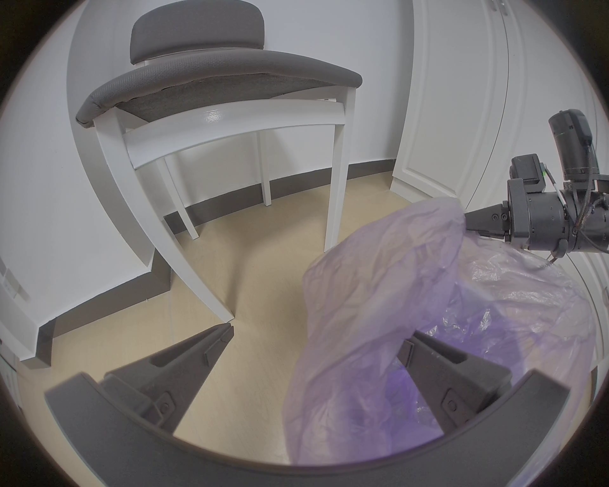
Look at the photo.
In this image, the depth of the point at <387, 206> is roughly 703 millimetres.
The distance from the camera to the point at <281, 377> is 266 millimetres.
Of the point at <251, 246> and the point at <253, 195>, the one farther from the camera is the point at <253, 195>.
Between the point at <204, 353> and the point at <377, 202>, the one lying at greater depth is the point at <377, 202>.
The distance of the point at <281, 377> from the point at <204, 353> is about 290 millimetres.
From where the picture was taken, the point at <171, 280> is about 418 millimetres away.
